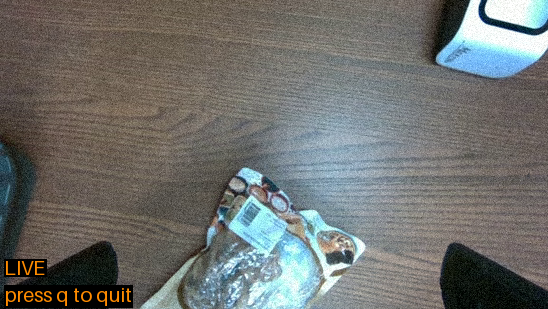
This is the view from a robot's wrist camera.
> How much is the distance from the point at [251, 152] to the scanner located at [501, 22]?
Approx. 11.2 inches.
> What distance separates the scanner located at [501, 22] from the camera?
Approx. 11.6 inches.
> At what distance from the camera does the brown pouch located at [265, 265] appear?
Approx. 12.1 inches.
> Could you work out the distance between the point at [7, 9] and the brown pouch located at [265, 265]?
Approx. 16.6 inches.
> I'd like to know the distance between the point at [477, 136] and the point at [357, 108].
Approx. 5.6 inches.
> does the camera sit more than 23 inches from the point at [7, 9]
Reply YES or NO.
NO.
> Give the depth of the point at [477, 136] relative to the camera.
Approx. 13.9 inches.
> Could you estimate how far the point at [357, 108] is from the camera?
Approx. 14.0 inches.
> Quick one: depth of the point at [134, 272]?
Approx. 13.4 inches.
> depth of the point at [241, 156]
Approx. 13.8 inches.
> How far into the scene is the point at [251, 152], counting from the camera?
Approx. 13.8 inches.
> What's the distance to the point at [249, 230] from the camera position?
Approx. 12.2 inches.
